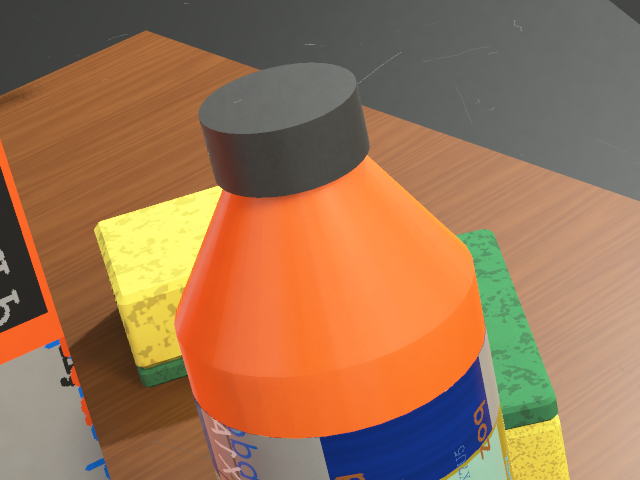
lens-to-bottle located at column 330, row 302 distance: 31 cm
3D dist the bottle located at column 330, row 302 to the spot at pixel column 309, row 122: 3 cm
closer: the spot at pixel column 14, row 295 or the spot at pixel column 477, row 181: The spot at pixel column 14, row 295
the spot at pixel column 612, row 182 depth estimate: 56 cm
